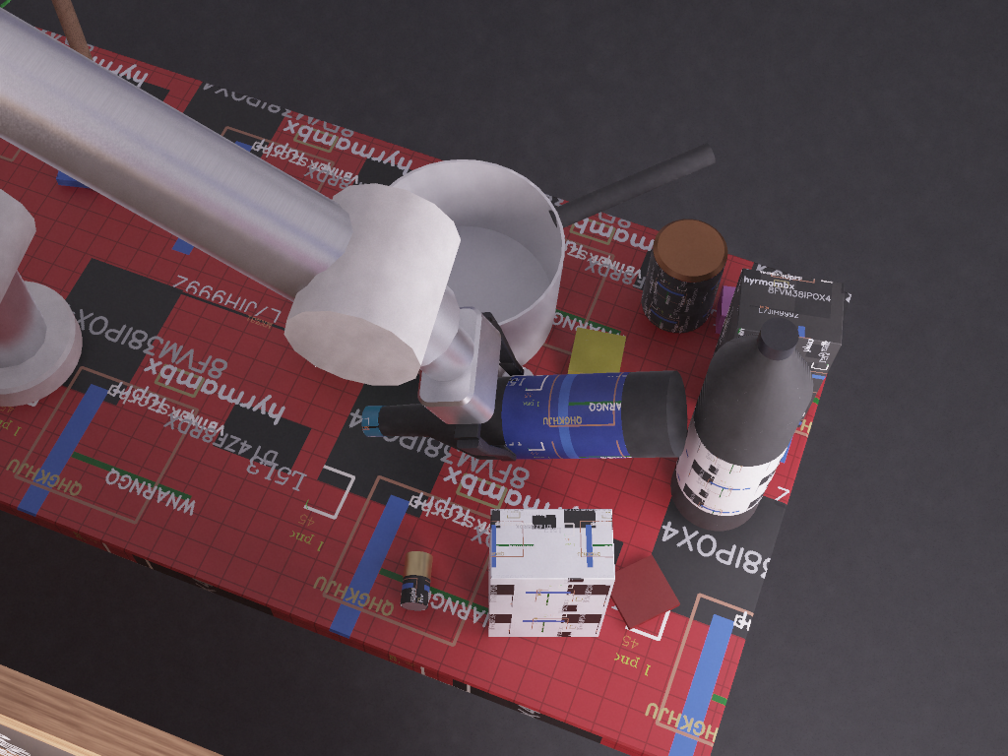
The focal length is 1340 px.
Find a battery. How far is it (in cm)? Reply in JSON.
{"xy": [416, 581], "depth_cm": 124.1}
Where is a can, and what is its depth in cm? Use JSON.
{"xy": [683, 275], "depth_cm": 130.3}
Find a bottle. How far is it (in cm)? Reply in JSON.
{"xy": [741, 426], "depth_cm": 109.8}
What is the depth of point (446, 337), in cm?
99.7
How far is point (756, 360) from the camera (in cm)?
106.2
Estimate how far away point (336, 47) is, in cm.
234.3
